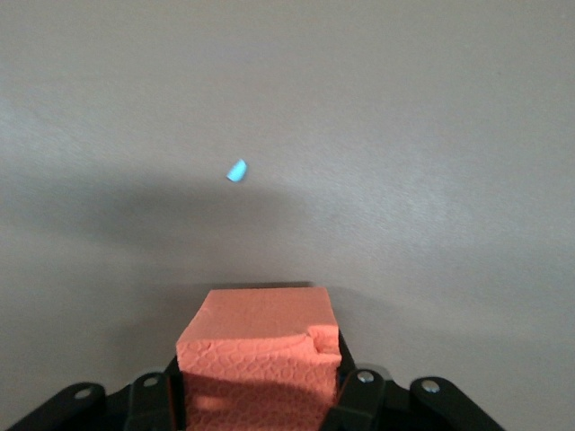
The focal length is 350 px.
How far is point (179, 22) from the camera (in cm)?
18.1
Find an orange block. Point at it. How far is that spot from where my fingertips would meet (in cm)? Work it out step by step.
Where the fingertips would meet: at (266, 343), depth ~ 16.4 cm
Orange block: at (258, 349), depth ~ 11.4 cm
Forward = object depth - fingertip depth = 11.4 - 16.4 = -5.0 cm
Right of the fingertips ~ 0.0 cm
Down from the fingertips ~ -1.6 cm
Distance = sqrt(forward**2 + right**2 + down**2) = sqrt((-5.0)**2 + 0.0**2 + (-1.6)**2) = 5.2 cm
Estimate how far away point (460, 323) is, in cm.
19.3
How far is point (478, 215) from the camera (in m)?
0.190
